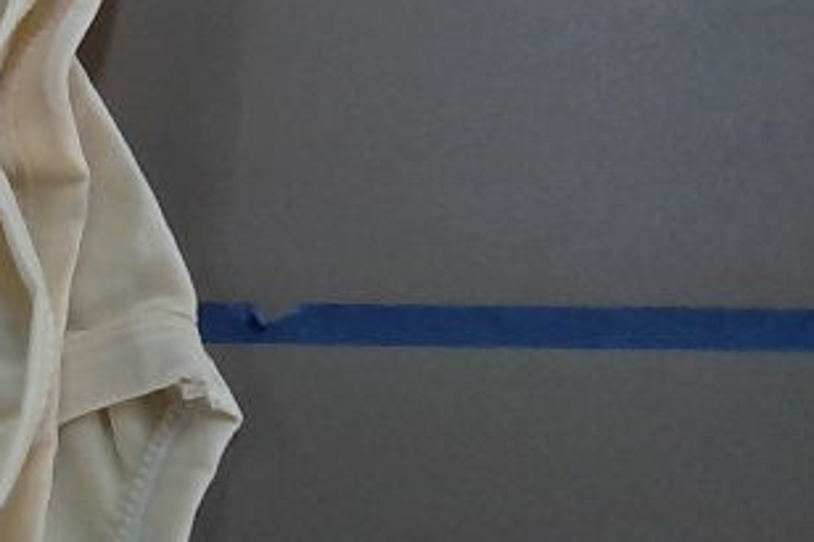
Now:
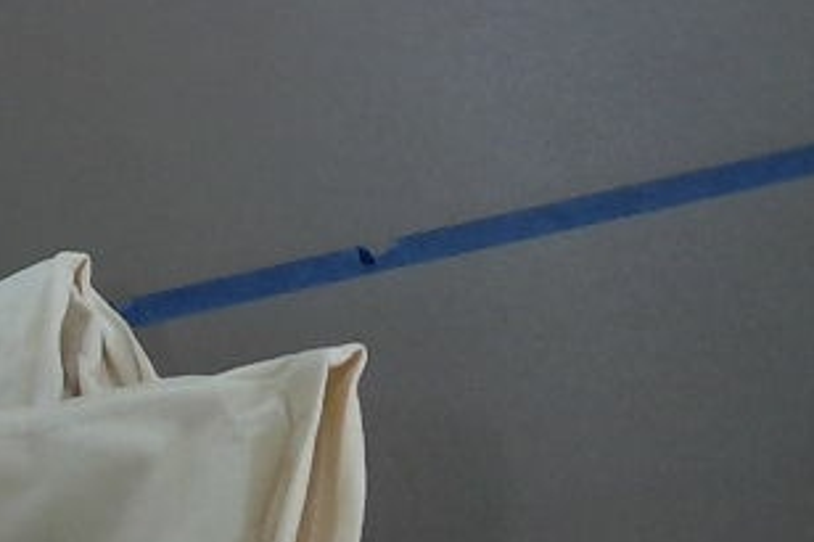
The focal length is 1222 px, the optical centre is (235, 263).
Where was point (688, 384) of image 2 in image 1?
out of view
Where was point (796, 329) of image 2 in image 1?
out of view
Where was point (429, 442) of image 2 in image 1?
out of view
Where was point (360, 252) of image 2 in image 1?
[250, 314]
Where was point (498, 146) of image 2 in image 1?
[457, 207]
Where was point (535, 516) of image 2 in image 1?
out of view
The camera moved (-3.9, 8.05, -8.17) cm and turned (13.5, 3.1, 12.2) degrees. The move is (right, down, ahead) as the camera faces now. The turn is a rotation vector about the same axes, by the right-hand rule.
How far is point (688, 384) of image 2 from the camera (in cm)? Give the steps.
In image 1: out of view, so can't triangulate
Depth: about 31.9 cm
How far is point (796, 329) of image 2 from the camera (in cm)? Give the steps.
In image 1: out of view, so can't triangulate
Depth: about 32.2 cm
